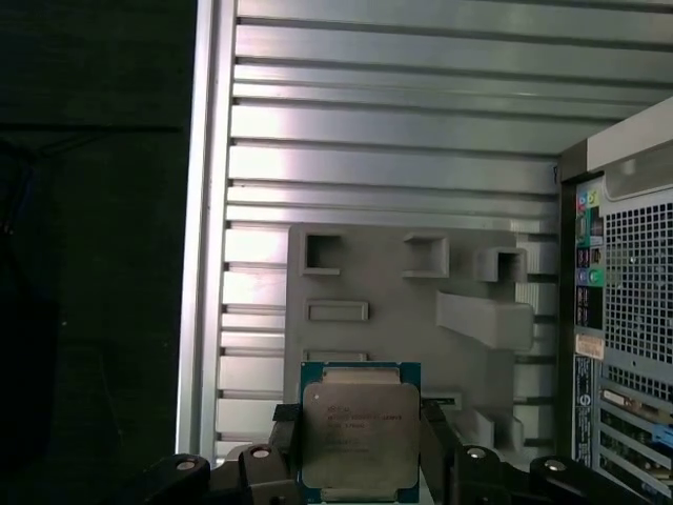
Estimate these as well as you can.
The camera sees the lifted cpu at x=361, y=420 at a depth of 5.9 inches.
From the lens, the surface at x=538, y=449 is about 15.8 inches away.
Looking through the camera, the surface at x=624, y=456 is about 13.5 inches away.
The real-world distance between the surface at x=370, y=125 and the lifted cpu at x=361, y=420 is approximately 12.5 inches.
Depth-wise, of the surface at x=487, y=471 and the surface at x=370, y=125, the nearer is the surface at x=487, y=471.
